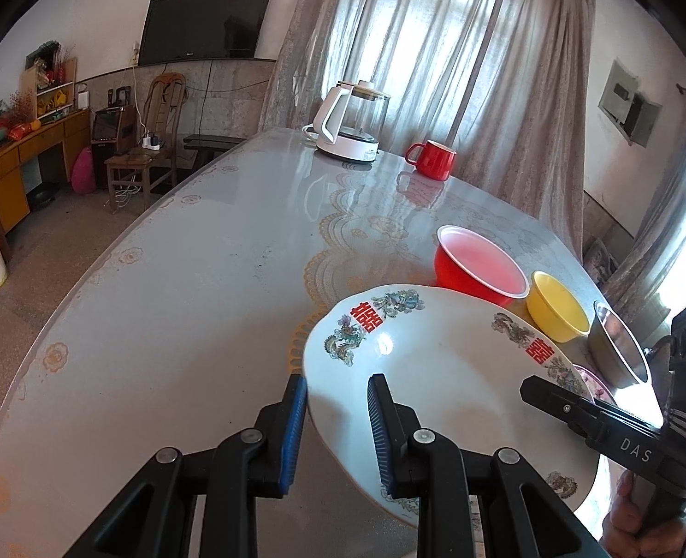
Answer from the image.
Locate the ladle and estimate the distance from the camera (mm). This image doesn't seem to have a ladle in it.
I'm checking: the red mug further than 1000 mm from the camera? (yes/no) No
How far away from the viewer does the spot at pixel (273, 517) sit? 103 mm
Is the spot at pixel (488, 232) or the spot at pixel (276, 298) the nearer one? The spot at pixel (276, 298)
